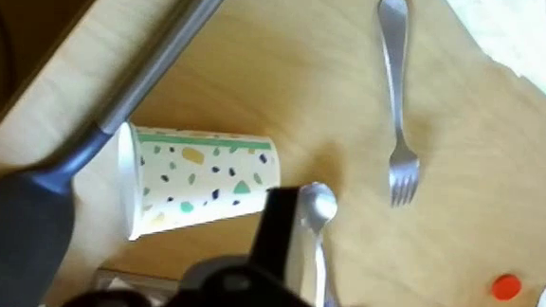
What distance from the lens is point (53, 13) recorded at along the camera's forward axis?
123.8 centimetres

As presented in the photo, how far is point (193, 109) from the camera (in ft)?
1.852

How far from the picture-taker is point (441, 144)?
2.039 feet

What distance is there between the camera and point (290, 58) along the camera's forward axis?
1.820 feet

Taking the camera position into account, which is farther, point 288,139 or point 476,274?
point 476,274

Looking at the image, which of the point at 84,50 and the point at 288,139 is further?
the point at 288,139

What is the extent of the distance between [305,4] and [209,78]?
95 millimetres

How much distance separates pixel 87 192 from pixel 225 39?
0.170 meters

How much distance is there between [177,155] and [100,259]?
16.1 centimetres

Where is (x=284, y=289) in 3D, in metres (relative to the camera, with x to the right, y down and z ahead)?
(0.002, 0.022, 0.116)

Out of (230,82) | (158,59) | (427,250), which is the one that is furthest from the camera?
(427,250)

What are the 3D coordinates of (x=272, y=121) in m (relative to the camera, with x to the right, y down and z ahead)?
(0.001, -0.027, 0.581)

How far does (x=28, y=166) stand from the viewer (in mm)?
568

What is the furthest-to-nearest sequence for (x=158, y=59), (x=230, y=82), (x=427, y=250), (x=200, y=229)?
(x=427, y=250)
(x=200, y=229)
(x=230, y=82)
(x=158, y=59)

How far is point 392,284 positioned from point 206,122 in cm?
26.7

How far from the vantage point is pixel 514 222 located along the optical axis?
687 mm

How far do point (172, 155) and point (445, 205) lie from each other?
285mm

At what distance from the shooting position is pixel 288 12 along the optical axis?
53.5 cm

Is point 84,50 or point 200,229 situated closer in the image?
point 84,50

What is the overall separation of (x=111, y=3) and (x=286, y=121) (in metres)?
0.166

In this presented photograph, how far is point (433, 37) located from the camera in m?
0.562

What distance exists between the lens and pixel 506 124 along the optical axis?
0.622m

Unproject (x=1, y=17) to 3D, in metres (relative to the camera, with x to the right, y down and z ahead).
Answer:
(-0.453, -0.231, 1.235)
